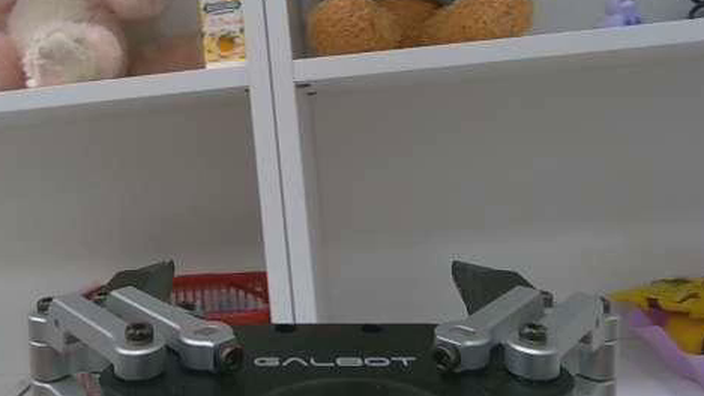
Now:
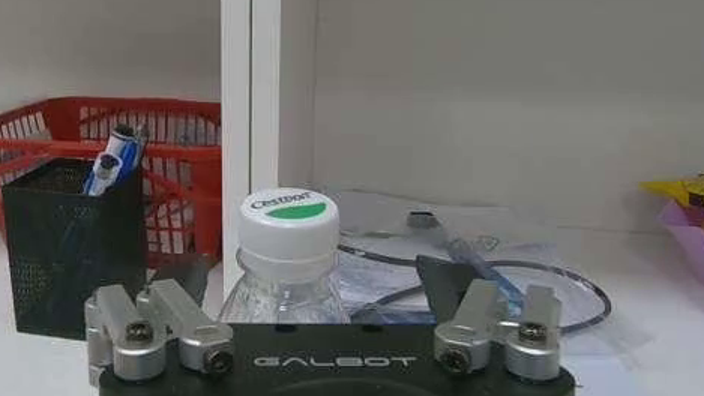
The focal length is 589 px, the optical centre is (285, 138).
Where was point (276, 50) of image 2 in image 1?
[304, 228]
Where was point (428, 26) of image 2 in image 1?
[409, 188]
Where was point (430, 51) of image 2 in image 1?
[414, 208]
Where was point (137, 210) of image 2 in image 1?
hidden
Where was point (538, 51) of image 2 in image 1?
[500, 197]
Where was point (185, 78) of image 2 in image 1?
[214, 255]
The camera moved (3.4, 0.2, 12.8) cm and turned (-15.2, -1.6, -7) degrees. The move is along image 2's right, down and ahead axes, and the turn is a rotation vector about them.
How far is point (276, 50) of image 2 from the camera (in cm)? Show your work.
Match in image 1: (304, 228)
Lens distortion: small
Without the rotation = (304, 228) rotated by (15.2, 1.6, 7) degrees = (319, 74)
Shift in x = 319 − 276 = 43 px
Pixels from centre = 319 − 285 = 34 px
Depth = (focal length × move right − pixels from centre × move ahead) / shift = (589 × 3.4 − 34 × 12.8) / 43 = (2002.6 − 435.2) / 43 = 1567.4 / 43 = 36.5 cm
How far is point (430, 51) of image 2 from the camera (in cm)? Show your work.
Match in image 1: (414, 208)
Lens distortion: small
Without the rotation = (414, 208) rotated by (15.2, 1.6, 7) degrees = (431, 68)
Shift in y = 68 − 51 = 17 px
Pixels from centre = 68 − 138 = -70 px
Depth = (focal length × move down − pixels from centre × move ahead) / shift = (589 × 0.2 − (-70) × 12.8) / 17 = (117.8 − (-896)) / 17 = 1013.8 / 17 = 59.6 cm
